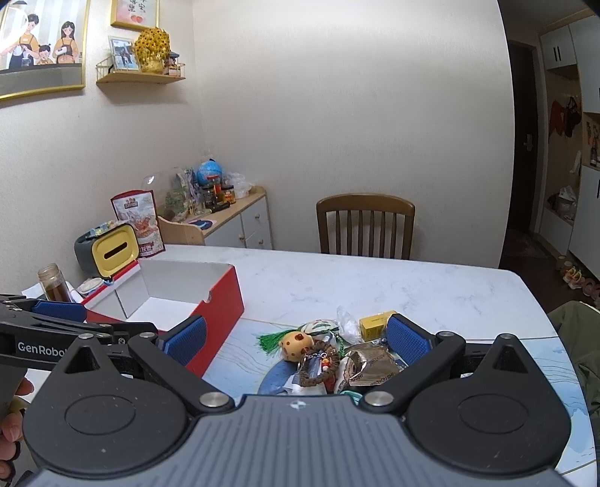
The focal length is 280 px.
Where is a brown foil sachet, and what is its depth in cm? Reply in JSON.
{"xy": [369, 369], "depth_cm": 35.5}
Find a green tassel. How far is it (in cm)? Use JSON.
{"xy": [269, 341], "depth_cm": 47.4}
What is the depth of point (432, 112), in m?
1.042
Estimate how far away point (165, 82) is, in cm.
101.4
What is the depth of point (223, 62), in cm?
119.2
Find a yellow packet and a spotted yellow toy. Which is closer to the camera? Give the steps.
Yellow packet: pixel (375, 324), depth ≈ 45.2 cm
Spotted yellow toy: pixel (296, 344), depth ≈ 38.6 cm
Compare the depths: 38.6 < 45.2
Closer to the camera: spotted yellow toy
